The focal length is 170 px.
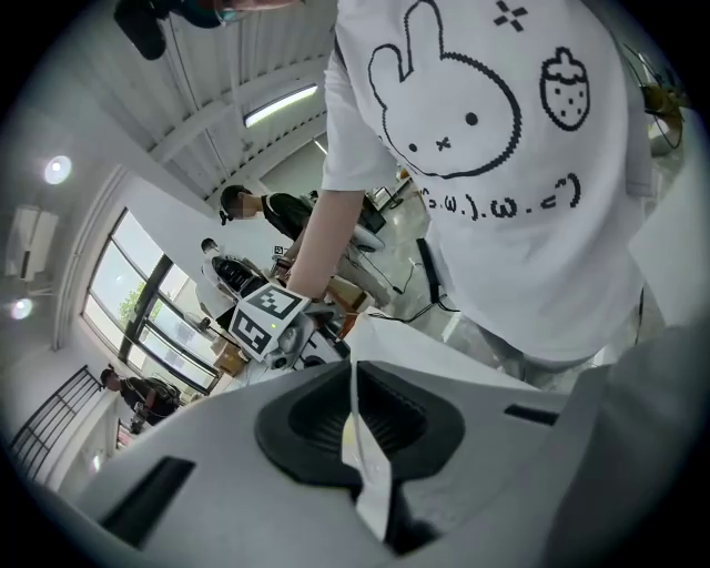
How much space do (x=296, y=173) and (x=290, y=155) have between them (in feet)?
1.56

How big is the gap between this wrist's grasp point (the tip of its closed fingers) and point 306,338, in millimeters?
112

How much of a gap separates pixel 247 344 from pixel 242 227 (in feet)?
11.84

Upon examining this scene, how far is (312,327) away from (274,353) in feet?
0.20

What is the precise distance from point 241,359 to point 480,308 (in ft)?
12.46

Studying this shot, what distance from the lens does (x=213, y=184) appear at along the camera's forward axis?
2322 millimetres

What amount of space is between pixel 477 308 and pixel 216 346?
14.132 feet

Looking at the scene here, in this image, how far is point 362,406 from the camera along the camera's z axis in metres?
0.09

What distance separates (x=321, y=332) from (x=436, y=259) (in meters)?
0.26

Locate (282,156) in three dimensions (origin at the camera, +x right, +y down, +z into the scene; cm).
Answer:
(-155.4, -274.9, 306.4)

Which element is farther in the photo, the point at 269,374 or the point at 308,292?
the point at 269,374

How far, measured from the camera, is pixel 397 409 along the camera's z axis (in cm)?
6.5

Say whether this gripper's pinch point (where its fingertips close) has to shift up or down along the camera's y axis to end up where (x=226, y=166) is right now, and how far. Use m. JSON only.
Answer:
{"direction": "up", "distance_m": 2.099}

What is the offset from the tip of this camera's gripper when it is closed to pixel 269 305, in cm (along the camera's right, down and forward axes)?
(-10.9, -2.3, 8.0)

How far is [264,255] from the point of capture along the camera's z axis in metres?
3.18

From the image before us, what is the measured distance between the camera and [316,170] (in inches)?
140.52

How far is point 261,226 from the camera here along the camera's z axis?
10.121ft

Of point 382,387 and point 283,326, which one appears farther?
point 283,326

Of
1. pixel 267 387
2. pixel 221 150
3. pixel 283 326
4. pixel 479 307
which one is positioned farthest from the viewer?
pixel 221 150

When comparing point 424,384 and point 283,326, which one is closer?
point 424,384

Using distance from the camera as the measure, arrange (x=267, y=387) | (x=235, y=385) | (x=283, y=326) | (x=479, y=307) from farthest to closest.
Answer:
(x=235, y=385)
(x=479, y=307)
(x=283, y=326)
(x=267, y=387)

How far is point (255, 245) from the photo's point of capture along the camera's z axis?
308.6cm

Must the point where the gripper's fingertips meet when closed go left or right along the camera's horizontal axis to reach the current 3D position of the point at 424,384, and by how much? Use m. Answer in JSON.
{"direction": "right", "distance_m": 0.025}

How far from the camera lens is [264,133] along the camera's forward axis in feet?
7.51

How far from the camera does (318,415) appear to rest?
0.07 m

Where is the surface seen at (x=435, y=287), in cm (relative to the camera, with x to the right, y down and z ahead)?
(17.0, 1.5, 32.3)

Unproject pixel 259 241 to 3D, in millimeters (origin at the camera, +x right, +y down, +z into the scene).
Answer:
(-1893, -800, 3101)
